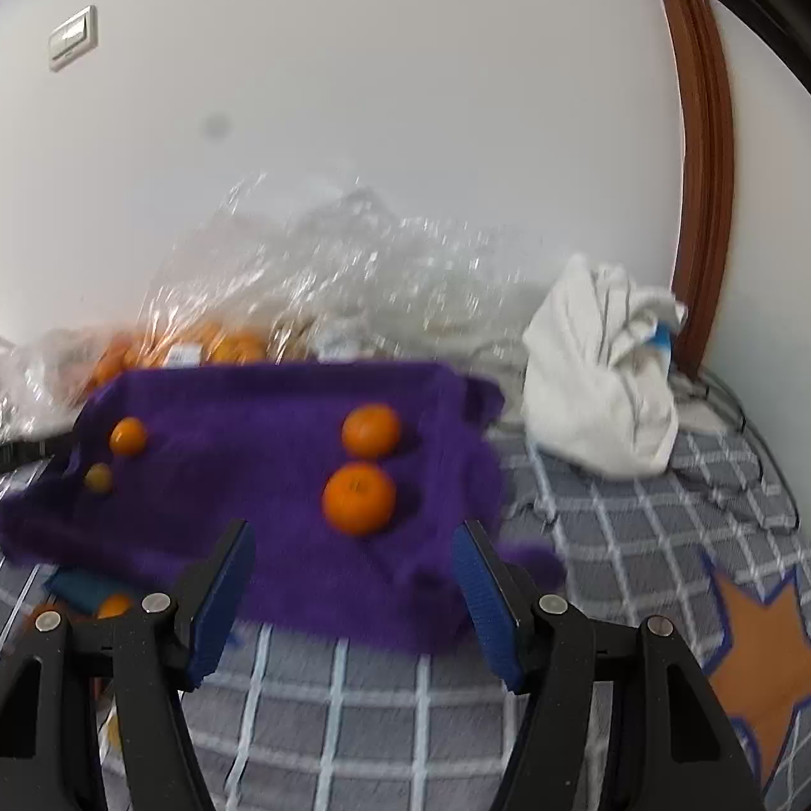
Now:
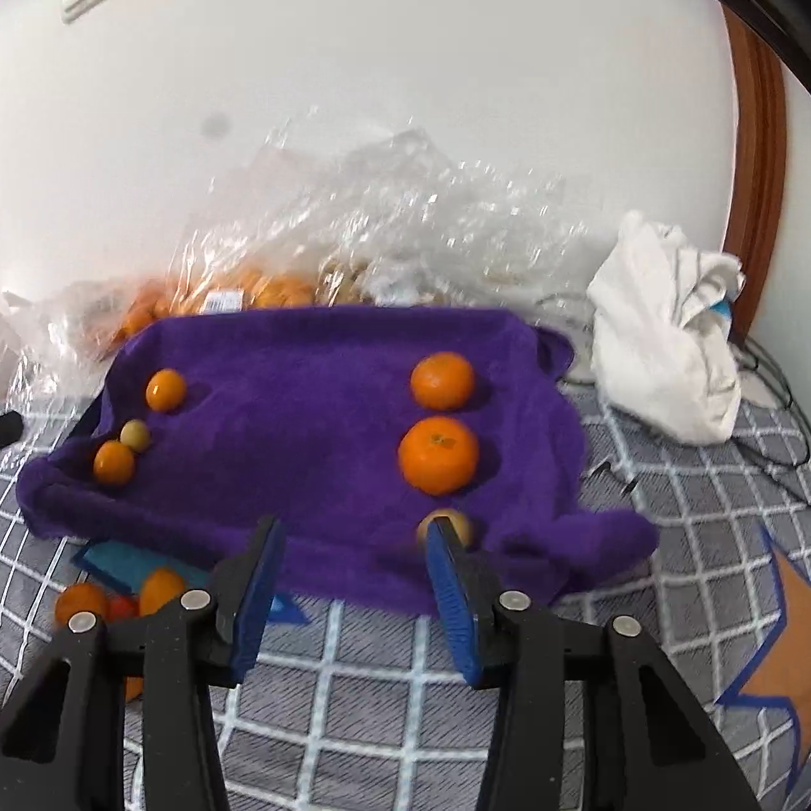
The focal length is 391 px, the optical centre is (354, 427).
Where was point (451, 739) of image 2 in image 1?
[366, 751]
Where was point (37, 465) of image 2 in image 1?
[12, 499]
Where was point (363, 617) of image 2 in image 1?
[288, 641]
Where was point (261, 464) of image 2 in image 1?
[208, 506]
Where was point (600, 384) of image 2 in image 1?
[527, 427]
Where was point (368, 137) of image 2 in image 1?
[319, 197]
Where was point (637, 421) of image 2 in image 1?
[563, 459]
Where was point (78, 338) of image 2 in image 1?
[53, 384]
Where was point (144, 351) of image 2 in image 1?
[111, 400]
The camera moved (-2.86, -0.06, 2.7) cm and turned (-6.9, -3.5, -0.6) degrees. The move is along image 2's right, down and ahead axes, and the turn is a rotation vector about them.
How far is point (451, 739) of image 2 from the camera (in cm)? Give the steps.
Same point in image 1: (366, 751)
Lens distortion: too large to triangulate
Depth ≈ 12.5 cm
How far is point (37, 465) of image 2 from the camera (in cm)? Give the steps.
Same point in image 1: (12, 499)
Lens distortion: too large to triangulate
Depth ≈ 21.3 cm
